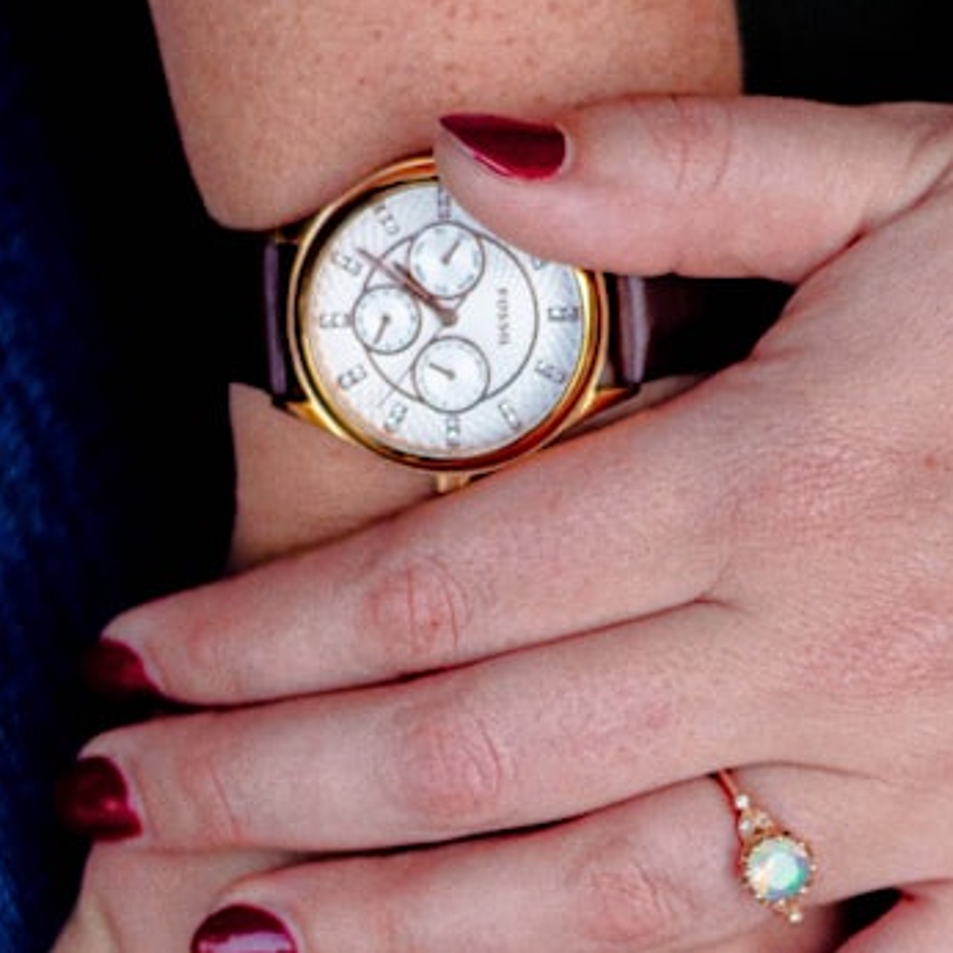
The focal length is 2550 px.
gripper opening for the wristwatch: 4 cm
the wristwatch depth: 28 cm
